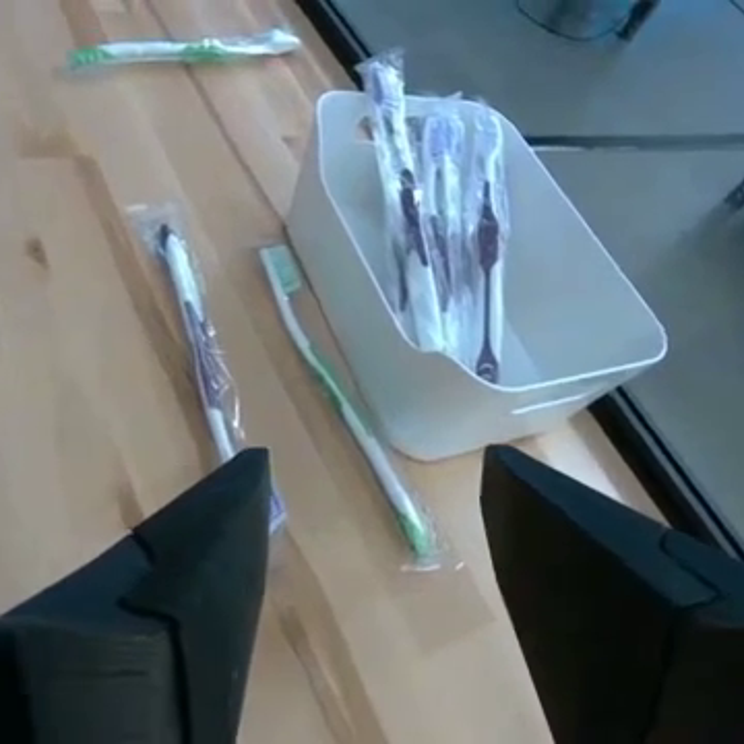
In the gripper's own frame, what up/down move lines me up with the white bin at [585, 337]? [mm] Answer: down: 61 millimeters
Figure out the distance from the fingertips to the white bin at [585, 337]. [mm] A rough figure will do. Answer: 301 millimeters
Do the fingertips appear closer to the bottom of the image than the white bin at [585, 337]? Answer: yes
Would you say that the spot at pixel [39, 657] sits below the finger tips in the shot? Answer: yes
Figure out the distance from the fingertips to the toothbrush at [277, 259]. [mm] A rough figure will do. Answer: 281 millimeters
